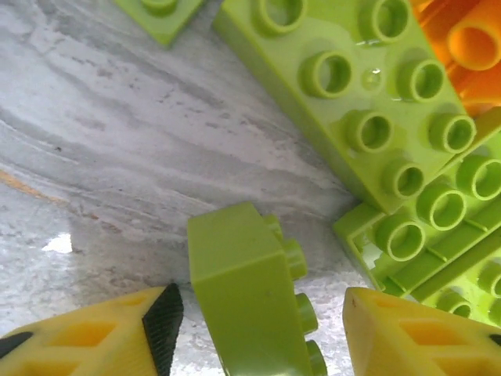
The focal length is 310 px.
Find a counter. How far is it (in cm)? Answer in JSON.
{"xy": [117, 157], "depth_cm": 7.7}
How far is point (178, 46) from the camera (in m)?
0.073
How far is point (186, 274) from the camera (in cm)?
9.1
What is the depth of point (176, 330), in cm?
9.1
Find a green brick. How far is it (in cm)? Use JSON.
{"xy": [243, 298], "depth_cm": 6.2}
